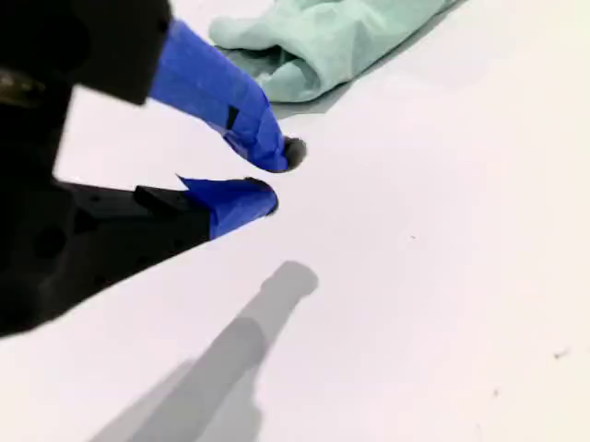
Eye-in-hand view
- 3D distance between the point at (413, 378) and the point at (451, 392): 1.0 cm
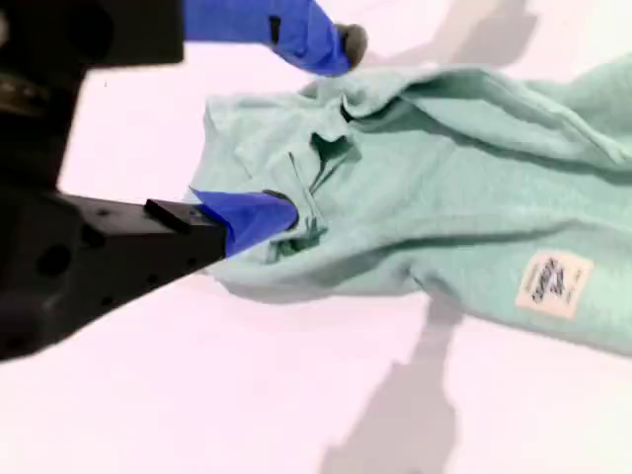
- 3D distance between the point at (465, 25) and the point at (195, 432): 28.1 cm
